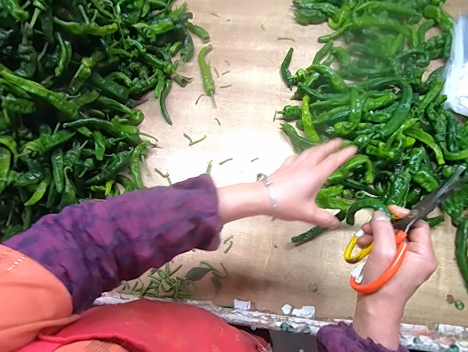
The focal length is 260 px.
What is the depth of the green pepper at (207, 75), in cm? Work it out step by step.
Endpoints: (209, 44), (214, 107)
True size ≈ 15.7 cm
Apparent size = √((214 - 209)² + (107 - 44)²) = 63 px
Distance = focal length · true size / apparent size = 260 · 15.7 / 63 = 64.8 cm
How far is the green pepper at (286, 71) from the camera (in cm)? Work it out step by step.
Endpoints: (290, 48), (291, 89)
True size ≈ 10.3 cm
Apparent size = √((291 - 290)² + (89 - 48)²) = 41 px
Distance = focal length · true size / apparent size = 260 · 10.3 / 41 = 65.3 cm
